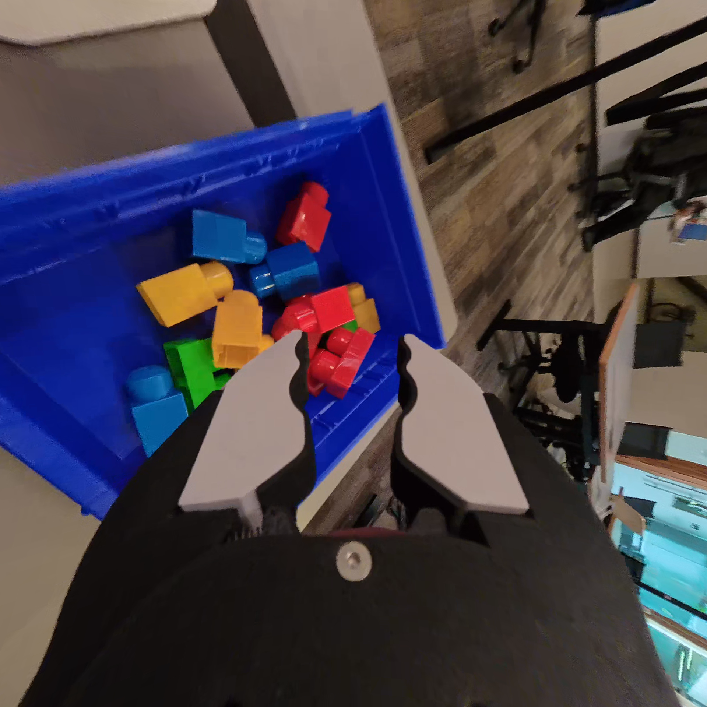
Between the point at (357, 103) and the point at (445, 56), the more distant from the lens is the point at (445, 56).
Between the point at (679, 479) and the point at (706, 432), the more distant from the lens is the point at (706, 432).
In the real scene, the point at (613, 170) and the point at (679, 479) are separated by 3.32 m, point to point.
The range offset of the point at (391, 493) beyond the point at (420, 502) is 1.64 m.
The real-world distance between the point at (420, 502) and the point at (445, 56) is approximately 2.20 m.
The camera depth at the point at (613, 170) is 3.27 m.
Between the point at (357, 103) and the point at (706, 432), the distance is 7.13 m.
